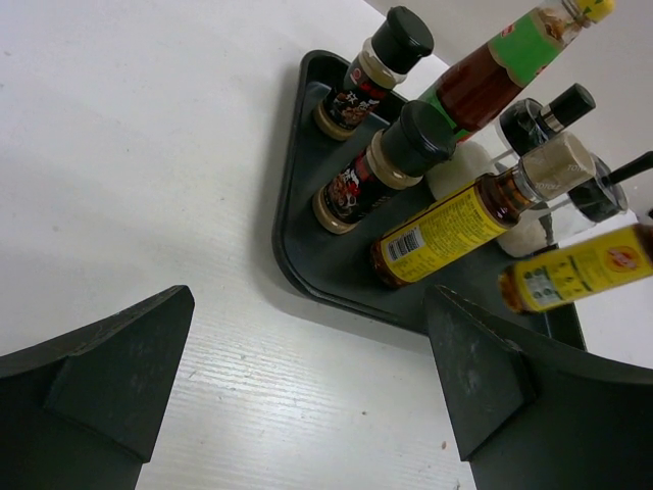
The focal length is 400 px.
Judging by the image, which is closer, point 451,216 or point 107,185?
point 107,185

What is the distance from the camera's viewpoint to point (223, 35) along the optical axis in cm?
32.4

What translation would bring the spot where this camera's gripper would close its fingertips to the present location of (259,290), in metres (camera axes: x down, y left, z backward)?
(0.008, 0.032, -0.096)

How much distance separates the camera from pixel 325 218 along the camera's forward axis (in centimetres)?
28.7

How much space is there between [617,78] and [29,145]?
27.48 inches

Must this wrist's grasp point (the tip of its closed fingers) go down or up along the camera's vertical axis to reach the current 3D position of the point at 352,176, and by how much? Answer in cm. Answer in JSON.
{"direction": "up", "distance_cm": 6.5}

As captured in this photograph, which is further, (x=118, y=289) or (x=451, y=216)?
(x=451, y=216)

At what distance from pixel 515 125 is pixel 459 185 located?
0.222 ft

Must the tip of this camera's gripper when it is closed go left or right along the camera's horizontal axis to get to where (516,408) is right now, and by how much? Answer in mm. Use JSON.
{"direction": "right", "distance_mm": 45}

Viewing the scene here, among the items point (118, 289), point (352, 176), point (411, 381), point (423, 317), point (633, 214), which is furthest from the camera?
point (633, 214)

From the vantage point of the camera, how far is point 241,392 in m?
0.213

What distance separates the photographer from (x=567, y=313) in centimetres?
40.6

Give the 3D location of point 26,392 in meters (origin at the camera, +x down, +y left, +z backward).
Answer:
(0.024, 0.051, -0.068)

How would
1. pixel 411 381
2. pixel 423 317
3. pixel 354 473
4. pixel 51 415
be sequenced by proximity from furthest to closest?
1. pixel 423 317
2. pixel 411 381
3. pixel 354 473
4. pixel 51 415

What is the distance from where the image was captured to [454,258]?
0.267 meters

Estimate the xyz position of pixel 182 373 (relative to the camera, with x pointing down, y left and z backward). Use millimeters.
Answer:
(62, 69, -201)

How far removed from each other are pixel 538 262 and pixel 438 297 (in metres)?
0.212

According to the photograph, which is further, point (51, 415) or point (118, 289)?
point (118, 289)

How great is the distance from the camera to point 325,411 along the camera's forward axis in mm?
236

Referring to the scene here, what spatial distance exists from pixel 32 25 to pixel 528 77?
1.036 feet

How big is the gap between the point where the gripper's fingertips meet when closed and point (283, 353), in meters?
0.099

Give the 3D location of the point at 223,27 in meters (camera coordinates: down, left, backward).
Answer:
(-0.186, 0.079, -0.328)

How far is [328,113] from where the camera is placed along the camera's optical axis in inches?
12.92

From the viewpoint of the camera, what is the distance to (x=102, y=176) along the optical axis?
0.723ft

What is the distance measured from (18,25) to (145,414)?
0.814 ft

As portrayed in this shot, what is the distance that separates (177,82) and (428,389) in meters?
0.282

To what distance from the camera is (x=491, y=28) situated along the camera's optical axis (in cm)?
52.5
